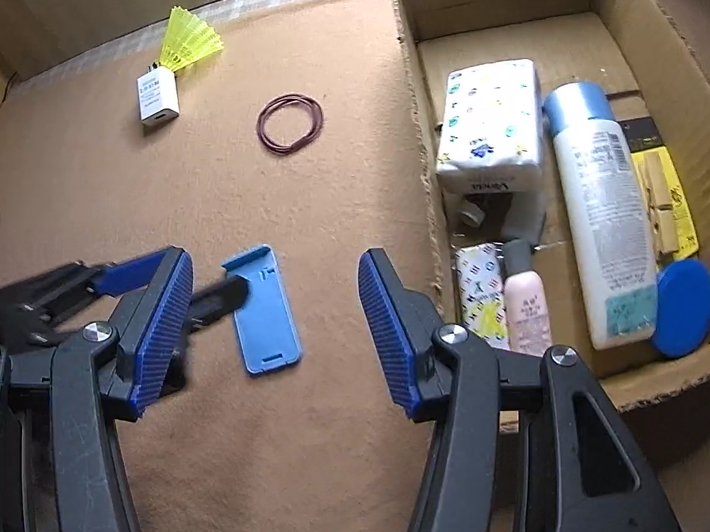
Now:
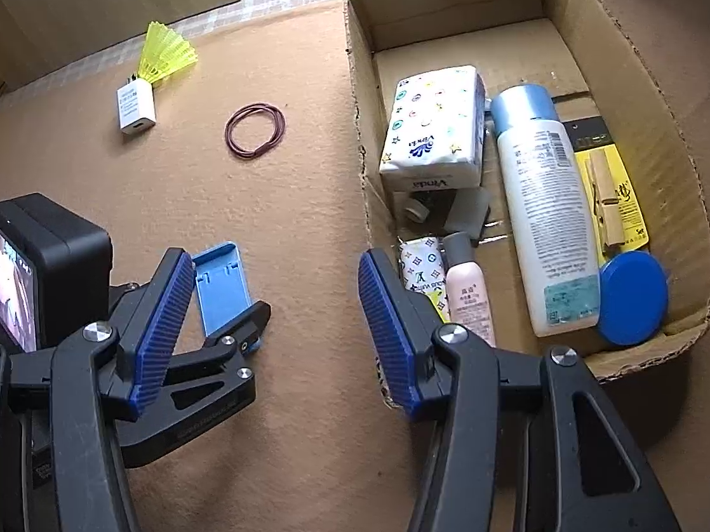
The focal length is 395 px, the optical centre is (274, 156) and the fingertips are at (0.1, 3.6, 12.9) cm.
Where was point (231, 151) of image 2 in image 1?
[264, 145]
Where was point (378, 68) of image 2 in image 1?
[423, 58]
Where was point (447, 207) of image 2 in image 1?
[503, 211]
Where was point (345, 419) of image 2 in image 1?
[390, 436]
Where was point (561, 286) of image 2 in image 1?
[622, 297]
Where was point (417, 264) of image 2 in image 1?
[475, 273]
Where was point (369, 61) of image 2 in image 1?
[415, 51]
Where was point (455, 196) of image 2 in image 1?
[512, 199]
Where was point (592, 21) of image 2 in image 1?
[644, 18]
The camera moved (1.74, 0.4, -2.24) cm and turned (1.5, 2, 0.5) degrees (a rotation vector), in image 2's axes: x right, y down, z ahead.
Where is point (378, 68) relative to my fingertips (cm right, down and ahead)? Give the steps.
In image 1: (423, 58)
Lens distortion: too large to triangulate
Depth by eye ≈ 29.3 cm
Right of the camera ≈ 8.1 cm
Down from the camera ≈ -6.9 cm
From the fingertips = (right, down, depth) - fingertips = (8.1, -6.9, 29.3) - (0.1, 3.6, 12.9) = (8.0, -10.5, 16.4) cm
Is that point where the fingertips would close? no
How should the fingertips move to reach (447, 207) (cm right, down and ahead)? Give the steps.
In image 1: (503, 211)
Lens distortion: too large to triangulate
Depth by eye ≈ 21.2 cm
Right of the camera ≈ 10.0 cm
Down from the camera ≈ 2.9 cm
From the fingertips = (right, down, depth) - fingertips = (10.0, 2.9, 21.2) - (0.1, 3.6, 12.9) = (9.9, -0.7, 8.3) cm
Is that point where the fingertips would close? no
